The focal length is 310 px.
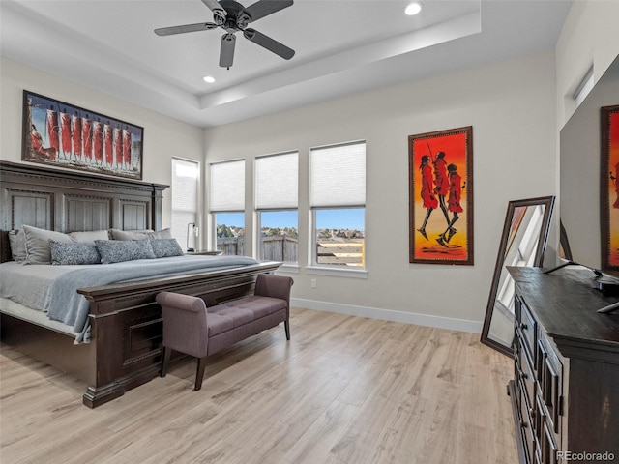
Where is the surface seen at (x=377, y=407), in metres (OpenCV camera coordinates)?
(0.45, 1.16, 2.05)

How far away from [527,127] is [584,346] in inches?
130

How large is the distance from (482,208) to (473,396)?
2095mm

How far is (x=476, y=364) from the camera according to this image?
8.79 feet

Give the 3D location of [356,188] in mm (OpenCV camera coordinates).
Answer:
(659, -604, 4336)

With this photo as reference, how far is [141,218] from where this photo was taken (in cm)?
466

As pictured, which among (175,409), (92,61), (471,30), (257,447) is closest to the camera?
(257,447)

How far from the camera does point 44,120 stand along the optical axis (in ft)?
12.2

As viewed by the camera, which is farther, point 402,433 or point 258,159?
point 258,159

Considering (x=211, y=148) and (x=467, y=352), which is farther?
(x=211, y=148)

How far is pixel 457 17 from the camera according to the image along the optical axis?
3.00 metres

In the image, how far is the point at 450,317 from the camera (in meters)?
3.65

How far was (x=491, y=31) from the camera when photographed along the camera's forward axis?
289 centimetres

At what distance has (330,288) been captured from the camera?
4473 millimetres

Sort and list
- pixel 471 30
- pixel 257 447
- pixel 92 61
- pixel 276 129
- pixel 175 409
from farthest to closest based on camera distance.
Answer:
1. pixel 276 129
2. pixel 92 61
3. pixel 471 30
4. pixel 175 409
5. pixel 257 447

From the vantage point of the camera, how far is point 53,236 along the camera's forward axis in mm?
3355

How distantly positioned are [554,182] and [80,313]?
4.31m

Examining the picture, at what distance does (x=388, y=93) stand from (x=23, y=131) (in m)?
4.41

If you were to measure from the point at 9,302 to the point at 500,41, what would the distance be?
523 centimetres

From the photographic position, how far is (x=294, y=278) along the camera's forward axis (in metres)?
4.80

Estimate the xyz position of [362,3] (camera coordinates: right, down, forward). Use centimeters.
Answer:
(49, -211, 285)

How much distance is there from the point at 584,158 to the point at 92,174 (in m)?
5.04

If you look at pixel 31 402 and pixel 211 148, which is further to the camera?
pixel 211 148
